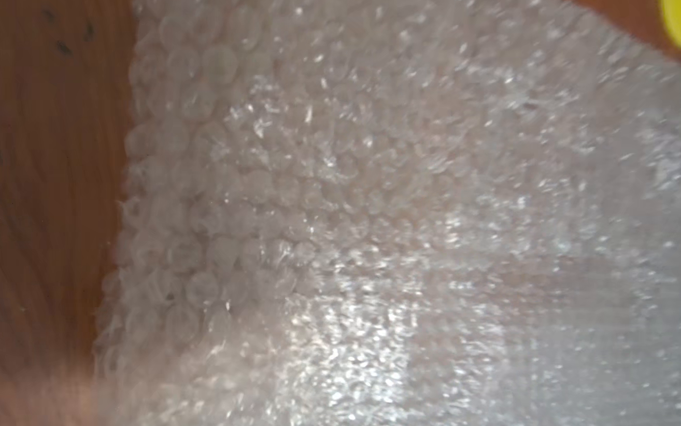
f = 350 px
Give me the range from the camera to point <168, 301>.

11.0 cm, roughly.

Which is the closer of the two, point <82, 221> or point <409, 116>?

That's point <82, 221>.

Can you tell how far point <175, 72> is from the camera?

10.2 cm or so.

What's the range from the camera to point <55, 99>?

About 8.9 cm.

